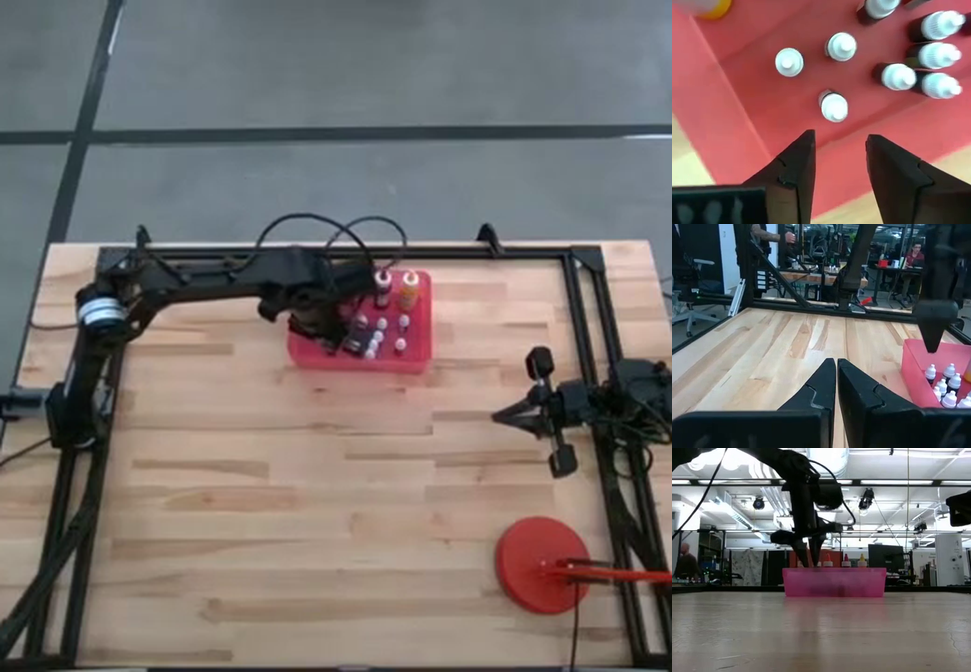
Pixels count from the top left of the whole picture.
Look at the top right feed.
### Across and up/down, how far is the food coloring bottles at x=897, y=76 from where the TCP is pointing? Tell me briefly.
1.4 in right and 0.9 in up, then it's aligned.

### Project the fingertip-to-food coloring bottles at x=897, y=76 vector onto the approach axis: how long is it? Tell me briefly.
1.5 in along the approach axis.

